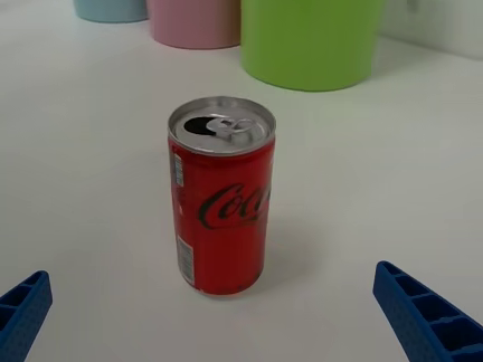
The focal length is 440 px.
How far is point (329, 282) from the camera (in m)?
0.259
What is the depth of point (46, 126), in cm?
40.5
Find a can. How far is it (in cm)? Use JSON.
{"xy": [221, 194], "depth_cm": 20.6}
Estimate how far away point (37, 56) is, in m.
0.543
